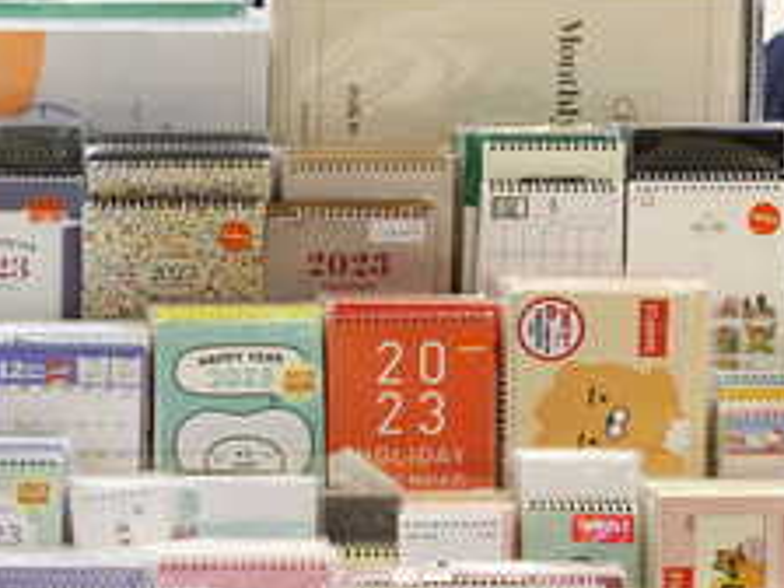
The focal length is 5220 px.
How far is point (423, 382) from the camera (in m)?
5.97
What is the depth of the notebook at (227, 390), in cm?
589.8
